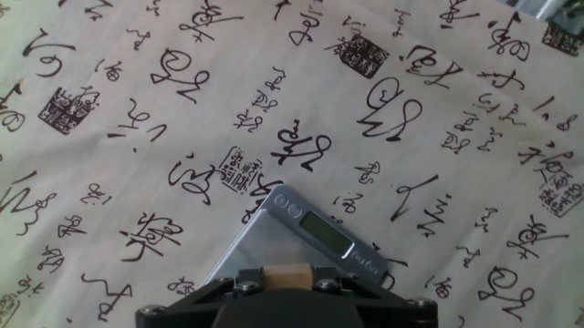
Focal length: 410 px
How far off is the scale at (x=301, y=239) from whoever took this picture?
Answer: 12.1 inches.
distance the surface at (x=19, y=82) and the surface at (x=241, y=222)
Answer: 7.9 inches.
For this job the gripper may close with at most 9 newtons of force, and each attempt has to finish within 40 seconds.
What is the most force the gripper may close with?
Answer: The gripper may close with at most 9 newtons of force.
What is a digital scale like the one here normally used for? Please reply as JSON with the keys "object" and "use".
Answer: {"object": "digital scale", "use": "weighing things"}
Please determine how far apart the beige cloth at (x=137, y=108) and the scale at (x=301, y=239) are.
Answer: 6.3 inches.
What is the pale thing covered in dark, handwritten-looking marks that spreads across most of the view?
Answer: A patterned cloth
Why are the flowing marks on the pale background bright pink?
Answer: They aren't pink; they're dark, nearly black.
